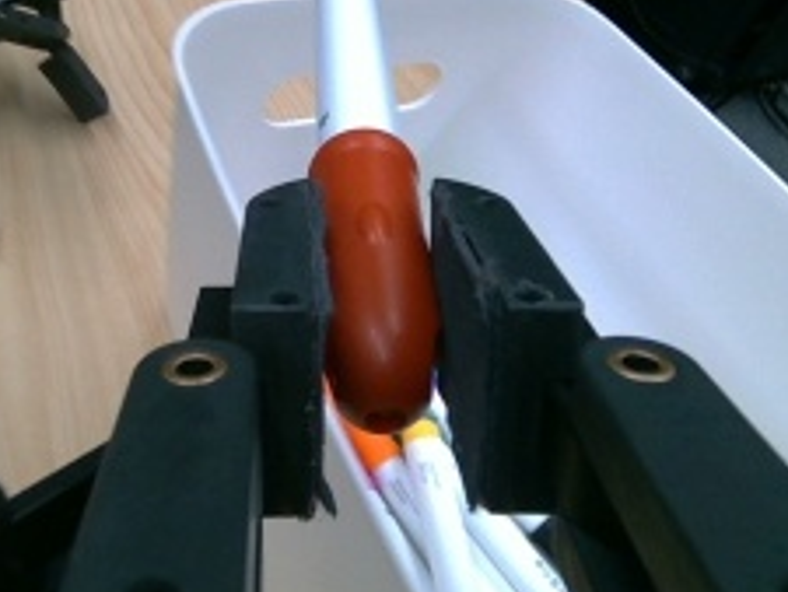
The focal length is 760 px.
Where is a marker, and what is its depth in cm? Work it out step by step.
Pixel: (365, 169)
Edges: (325, 189), (419, 181)
Size in the image = √((419 - 325)² + (189 - 181)²) = 94 px
Real size ≈ 1.5 cm
Distance from the camera = focal length × real size / size in the image = 760 × 1.5 / 94 = 12.1 cm
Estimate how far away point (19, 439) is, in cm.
28.9
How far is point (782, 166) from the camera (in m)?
1.680
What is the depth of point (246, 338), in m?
0.075
